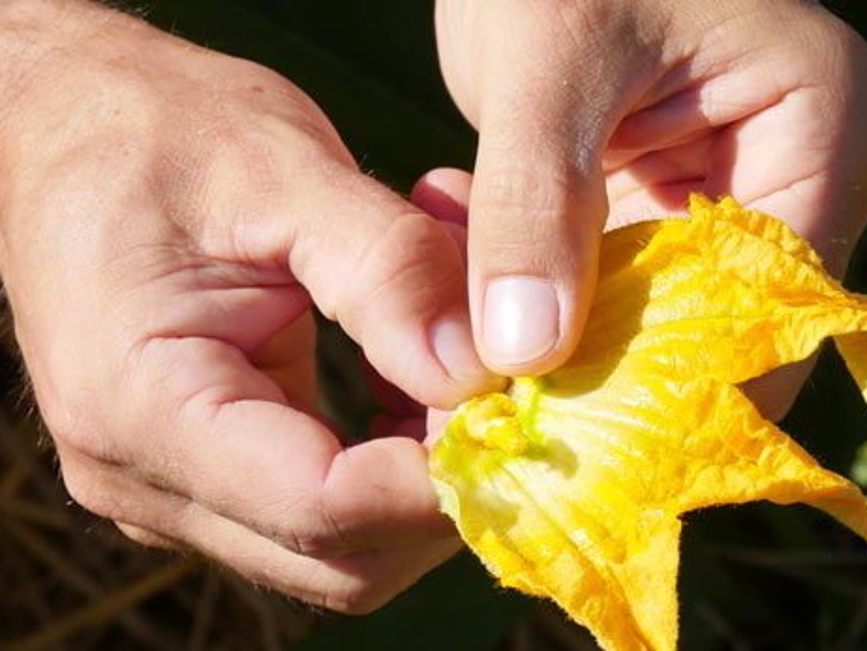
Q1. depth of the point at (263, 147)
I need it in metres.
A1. Estimated at 0.563 m.

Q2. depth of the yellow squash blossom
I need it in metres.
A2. Estimated at 0.554 m.

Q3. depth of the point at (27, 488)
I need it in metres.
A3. Estimated at 0.918 m.

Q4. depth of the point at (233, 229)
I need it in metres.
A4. Estimated at 0.559 m.

